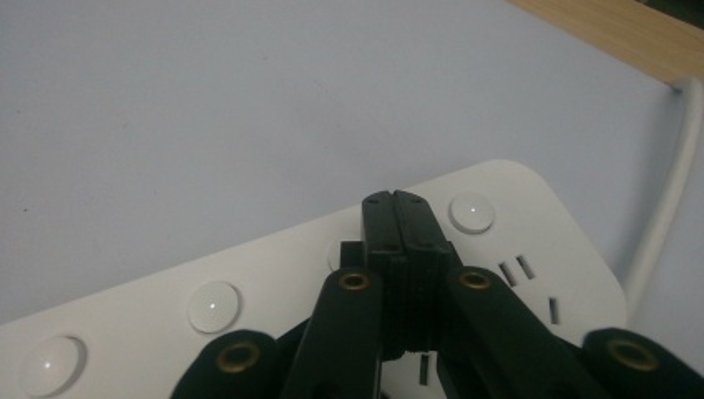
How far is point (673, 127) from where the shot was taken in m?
0.18

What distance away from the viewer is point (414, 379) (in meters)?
0.08

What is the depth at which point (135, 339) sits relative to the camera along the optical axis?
10.0cm

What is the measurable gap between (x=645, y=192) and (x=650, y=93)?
68 mm

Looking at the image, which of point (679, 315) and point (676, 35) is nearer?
point (679, 315)

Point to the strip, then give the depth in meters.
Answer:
[249,281], 0.109 meters

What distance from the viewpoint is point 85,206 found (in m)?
0.15

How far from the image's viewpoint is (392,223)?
87 millimetres

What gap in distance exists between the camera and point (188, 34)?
0.685ft

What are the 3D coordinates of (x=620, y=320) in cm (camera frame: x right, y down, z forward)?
(8.0, 3.6, 10.6)

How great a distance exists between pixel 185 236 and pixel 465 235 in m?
0.11

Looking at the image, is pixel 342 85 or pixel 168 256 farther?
pixel 342 85

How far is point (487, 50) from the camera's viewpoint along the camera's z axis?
208mm

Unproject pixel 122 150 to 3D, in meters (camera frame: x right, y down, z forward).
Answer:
(-0.107, -0.023, 0.167)

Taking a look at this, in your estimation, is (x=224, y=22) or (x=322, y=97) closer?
(x=322, y=97)

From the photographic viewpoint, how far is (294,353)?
0.212ft

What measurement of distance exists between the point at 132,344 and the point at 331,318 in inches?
2.84

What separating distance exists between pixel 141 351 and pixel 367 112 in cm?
13.7
